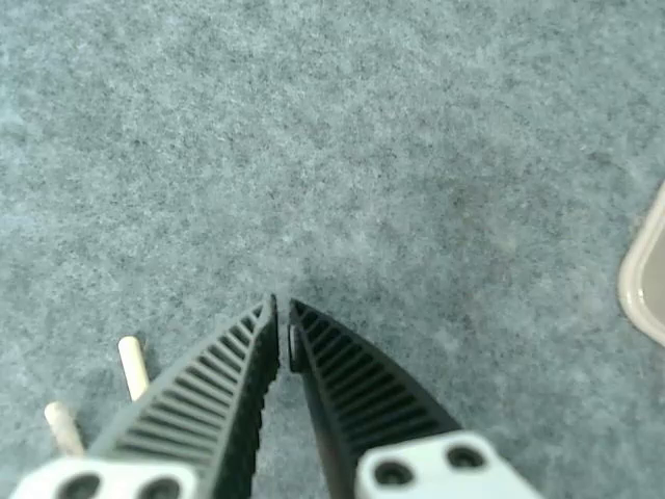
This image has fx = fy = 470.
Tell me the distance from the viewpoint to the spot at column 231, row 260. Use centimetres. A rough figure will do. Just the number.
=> 17
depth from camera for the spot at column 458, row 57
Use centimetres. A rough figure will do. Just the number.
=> 18
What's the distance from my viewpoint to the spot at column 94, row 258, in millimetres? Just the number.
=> 164
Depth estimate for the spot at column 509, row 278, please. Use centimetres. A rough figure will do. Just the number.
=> 18
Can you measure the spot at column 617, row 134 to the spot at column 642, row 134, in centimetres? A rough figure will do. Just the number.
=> 1
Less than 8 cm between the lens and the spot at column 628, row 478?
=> no
